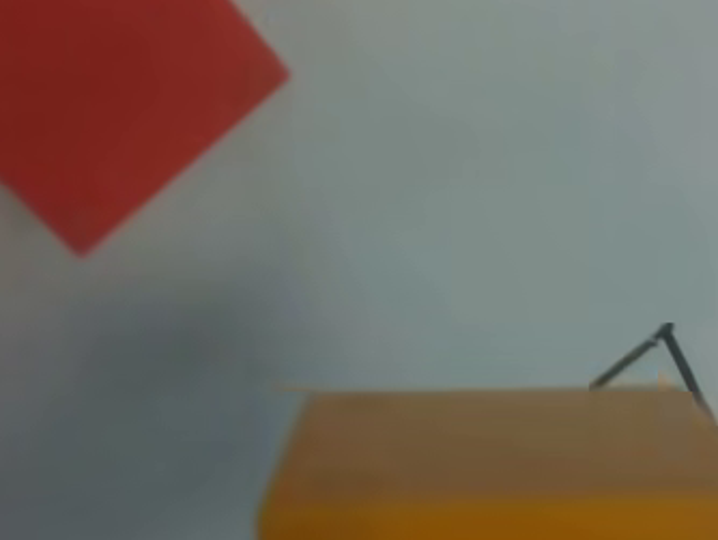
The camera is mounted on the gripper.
### Pixel [353, 171] is how far from the camera, in inches? Digits only.
9.8

### Give the depth of pixel [136, 287] relative to the camera. I need it in inches. Digits only.
9.4

### What's the camera depth reading for pixel [93, 420], in inches? Digits only.
9.5

### Checking: how far is pixel [61, 513] from my camera right now, in inches? Digits only.
9.7

### In three-dimensional space, how far apart are pixel [540, 308] and pixel [353, 171], in inches? Digits only.
2.2

### Checking: how far is pixel [243, 482] from my camera right now, in inches? Digits only.
10.2

